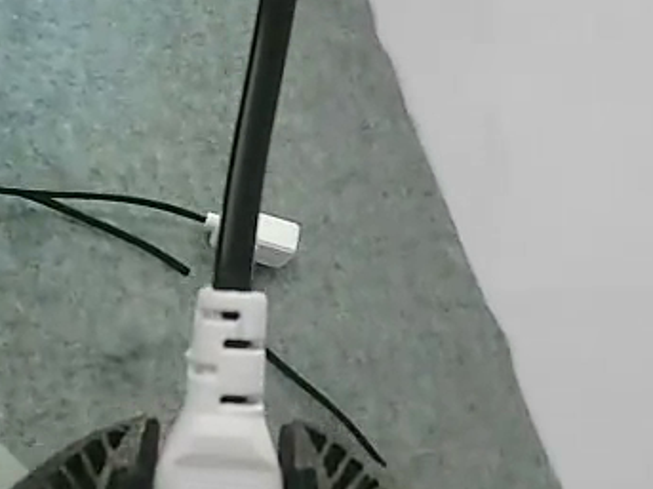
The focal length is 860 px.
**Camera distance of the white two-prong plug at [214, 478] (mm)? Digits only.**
126

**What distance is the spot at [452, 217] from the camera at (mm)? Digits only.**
645

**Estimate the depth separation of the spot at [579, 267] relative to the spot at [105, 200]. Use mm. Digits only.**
90

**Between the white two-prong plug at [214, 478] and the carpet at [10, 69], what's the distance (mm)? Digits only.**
428

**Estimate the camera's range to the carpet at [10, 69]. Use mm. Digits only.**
496

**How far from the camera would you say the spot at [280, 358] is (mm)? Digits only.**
492

